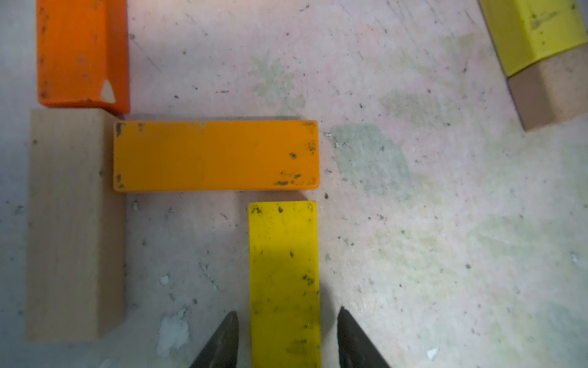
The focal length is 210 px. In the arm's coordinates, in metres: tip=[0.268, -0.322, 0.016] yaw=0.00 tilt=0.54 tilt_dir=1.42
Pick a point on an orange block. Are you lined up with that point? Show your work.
Orange block: pixel (76, 53)
Where the gripper would land: (287, 313)
Error right in the picture ≈ -0.086 m
Error up in the picture ≈ 0.104 m
Picture right, in the arm's axes = (cos(yaw), sin(yaw)) = (cos(0.00), sin(0.00)) = (1.000, 0.000)
Picture up, in the arm's axes = (-sin(yaw), cos(yaw)) = (0.000, 1.000)
Move = error right × picture right + error up × picture up = -0.086 × (1.000, 0.000) + 0.104 × (0.000, 1.000) = (-0.086, 0.104) m
New position = tip + move = (0.268, -0.322) + (-0.086, 0.104) = (0.182, -0.218) m
Distance to move = √((-0.086)² + 0.104²) = 0.135 m
Lined up (within 0.02 m)? 0.135 ≥ 0.02, so no
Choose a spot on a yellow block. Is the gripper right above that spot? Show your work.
Yellow block: pixel (283, 270)
Where the gripper would land: (287, 313)
Error right in the picture ≈ -0.003 m
Error up in the picture ≈ 0.021 m
Picture right, in the arm's axes = (cos(yaw), sin(yaw)) = (cos(0.00), sin(0.00)) = (1.000, 0.000)
Picture up, in the arm's axes = (-sin(yaw), cos(yaw)) = (0.000, 1.000)
Move = error right × picture right + error up × picture up = -0.003 × (1.000, 0.000) + 0.021 × (0.000, 1.000) = (-0.003, 0.021) m
New position = tip + move = (0.268, -0.322) + (-0.003, 0.021) = (0.265, -0.301) m
Distance to move = √((-0.003)² + 0.021²) = 0.021 m
Lined up (within 0.02 m)? 0.021 ≥ 0.02, so no
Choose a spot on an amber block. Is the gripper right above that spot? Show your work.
Amber block: pixel (216, 156)
Where the gripper would land: (287, 313)
Error right in the picture ≈ -0.031 m
Error up in the picture ≈ 0.065 m
Picture right, in the arm's axes = (cos(yaw), sin(yaw)) = (cos(0.00), sin(0.00)) = (1.000, 0.000)
Picture up, in the arm's axes = (-sin(yaw), cos(yaw)) = (0.000, 1.000)
Move = error right × picture right + error up × picture up = -0.031 × (1.000, 0.000) + 0.065 × (0.000, 1.000) = (-0.031, 0.065) m
New position = tip + move = (0.268, -0.322) + (-0.031, 0.065) = (0.237, -0.257) m
Distance to move = √((-0.031)² + 0.065²) = 0.072 m
Lined up (within 0.02 m)? 0.072 ≥ 0.02, so no
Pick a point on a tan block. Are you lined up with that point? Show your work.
Tan block: pixel (68, 223)
Where the gripper would land: (287, 313)
Error right in the picture ≈ -0.088 m
Error up in the picture ≈ 0.040 m
Picture right, in the arm's axes = (cos(yaw), sin(yaw)) = (cos(0.00), sin(0.00)) = (1.000, 0.000)
Picture up, in the arm's axes = (-sin(yaw), cos(yaw)) = (0.000, 1.000)
Move = error right × picture right + error up × picture up = -0.088 × (1.000, 0.000) + 0.040 × (0.000, 1.000) = (-0.088, 0.040) m
New position = tip + move = (0.268, -0.322) + (-0.088, 0.040) = (0.180, -0.282) m
Distance to move = √((-0.088)² + 0.040²) = 0.097 m
Lined up (within 0.02 m)? 0.097 ≥ 0.02, so no
